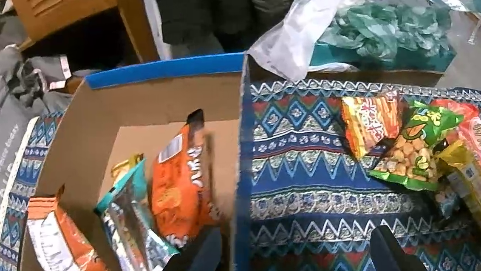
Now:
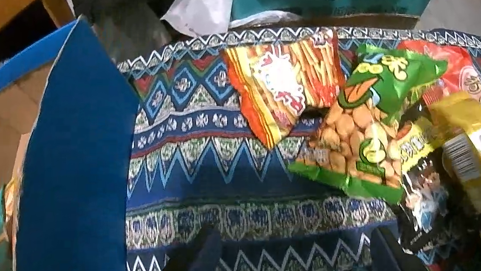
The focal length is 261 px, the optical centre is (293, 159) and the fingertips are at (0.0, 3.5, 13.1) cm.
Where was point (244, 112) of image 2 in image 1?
[346, 136]
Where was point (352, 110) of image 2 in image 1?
[412, 140]
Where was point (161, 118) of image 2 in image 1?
[280, 133]
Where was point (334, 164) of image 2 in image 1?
[398, 170]
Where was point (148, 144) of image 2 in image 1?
[270, 150]
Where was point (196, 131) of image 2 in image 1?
[311, 145]
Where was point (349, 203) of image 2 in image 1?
[401, 198]
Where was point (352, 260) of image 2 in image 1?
[403, 231]
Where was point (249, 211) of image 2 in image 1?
[347, 196]
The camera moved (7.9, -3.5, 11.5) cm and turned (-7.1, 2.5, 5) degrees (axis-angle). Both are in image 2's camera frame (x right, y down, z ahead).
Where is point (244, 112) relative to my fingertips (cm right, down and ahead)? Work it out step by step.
In image 1: (346, 136)
Lens distortion: small
Without the rotation = (346, 136) rotated by (7.1, -2.5, -5) degrees = (332, 99)
Shift in x = 332 − 244 = 88 px
Pixels from centre = 332 − 293 = 39 px
Depth = (focal length × move right − pixels from centre × move ahead) ÷ shift = (261 × 7.9 − 39 × 11.5) ÷ 88 = (2061.9 − 448.5) ÷ 88 = 1613.4 ÷ 88 = 18.3 cm
Right of the camera ≈ -3.6 cm
Down from the camera ≈ -3.4 cm
Offset = (right, down, depth) − fingertips = (-3.6, -3.4, 18.3) − (0.0, 3.5, 13.1) = (-3.6, -6.9, 5.2) cm
Would closing now pinch that exact spot? no
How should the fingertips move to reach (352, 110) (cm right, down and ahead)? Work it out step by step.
In image 1: (412, 140)
Lens distortion: too large to triangulate
Estimated depth ≈ 15.4 cm
Right of the camera ≈ 3.6 cm
Down from the camera ≈ -3.0 cm
Offset = (right, down, depth) − fingertips = (3.6, -3.0, 15.4) − (0.0, 3.5, 13.1) = (3.6, -6.5, 2.3) cm
Would closing now pinch that exact spot? no
